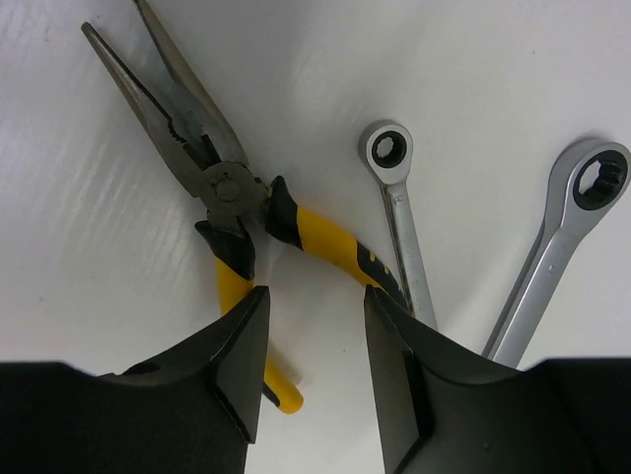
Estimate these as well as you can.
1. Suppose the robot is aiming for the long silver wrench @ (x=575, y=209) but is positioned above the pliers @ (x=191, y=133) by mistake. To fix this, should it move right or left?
Right.
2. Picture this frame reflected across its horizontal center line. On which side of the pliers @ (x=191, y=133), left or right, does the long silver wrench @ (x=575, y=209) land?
Right.
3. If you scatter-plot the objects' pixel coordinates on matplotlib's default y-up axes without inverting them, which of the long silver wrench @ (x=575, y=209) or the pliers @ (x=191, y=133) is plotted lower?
The pliers.
